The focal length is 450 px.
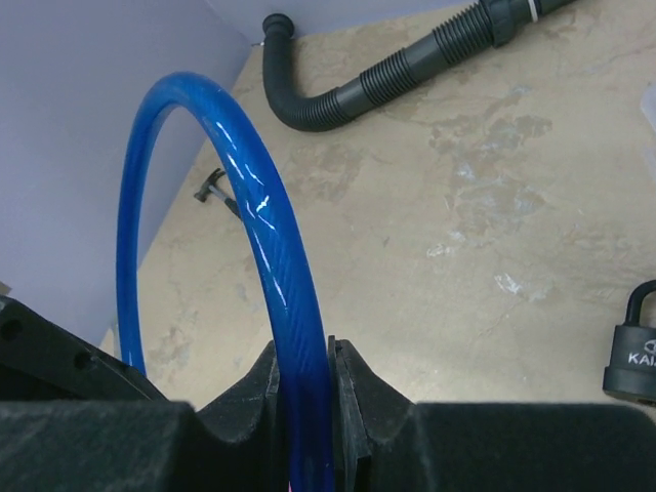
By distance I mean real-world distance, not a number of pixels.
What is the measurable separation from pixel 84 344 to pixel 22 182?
0.604 metres

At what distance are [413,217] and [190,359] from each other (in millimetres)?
355

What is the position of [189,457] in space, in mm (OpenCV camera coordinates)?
(-11, 17, 35)

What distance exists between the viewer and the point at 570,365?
1.104ft

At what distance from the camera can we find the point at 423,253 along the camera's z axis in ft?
1.486

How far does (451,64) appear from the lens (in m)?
0.522

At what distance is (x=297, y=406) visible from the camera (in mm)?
103

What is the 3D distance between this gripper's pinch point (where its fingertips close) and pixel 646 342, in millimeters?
263

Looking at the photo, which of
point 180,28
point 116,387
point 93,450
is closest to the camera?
point 93,450

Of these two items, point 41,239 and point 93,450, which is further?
point 41,239

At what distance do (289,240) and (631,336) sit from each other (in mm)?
298

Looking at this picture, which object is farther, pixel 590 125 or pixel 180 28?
pixel 180 28

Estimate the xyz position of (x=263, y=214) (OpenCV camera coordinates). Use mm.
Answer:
(-15, -7, 104)

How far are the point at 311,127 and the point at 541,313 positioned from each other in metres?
0.387

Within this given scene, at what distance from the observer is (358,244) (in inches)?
20.02

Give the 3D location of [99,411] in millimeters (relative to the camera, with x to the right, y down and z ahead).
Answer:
(-18, 13, 34)

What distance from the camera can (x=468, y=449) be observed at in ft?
0.107

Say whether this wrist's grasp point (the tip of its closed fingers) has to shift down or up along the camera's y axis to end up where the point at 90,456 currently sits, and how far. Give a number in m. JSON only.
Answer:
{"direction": "up", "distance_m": 0.023}

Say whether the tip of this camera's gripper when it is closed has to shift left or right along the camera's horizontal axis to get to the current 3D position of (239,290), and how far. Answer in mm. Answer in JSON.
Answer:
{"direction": "left", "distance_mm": 114}

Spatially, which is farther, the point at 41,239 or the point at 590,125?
the point at 41,239

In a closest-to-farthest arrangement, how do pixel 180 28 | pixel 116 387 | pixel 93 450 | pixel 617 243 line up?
pixel 93 450, pixel 116 387, pixel 617 243, pixel 180 28

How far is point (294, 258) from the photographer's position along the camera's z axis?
0.103 m

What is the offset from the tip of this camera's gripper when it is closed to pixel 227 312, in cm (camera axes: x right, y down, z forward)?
(-13.0, 5.1, 44.7)

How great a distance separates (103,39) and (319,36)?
34.9 cm

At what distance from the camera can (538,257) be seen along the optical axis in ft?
1.259

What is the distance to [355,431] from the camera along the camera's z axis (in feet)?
0.246

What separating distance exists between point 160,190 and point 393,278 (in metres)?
0.522
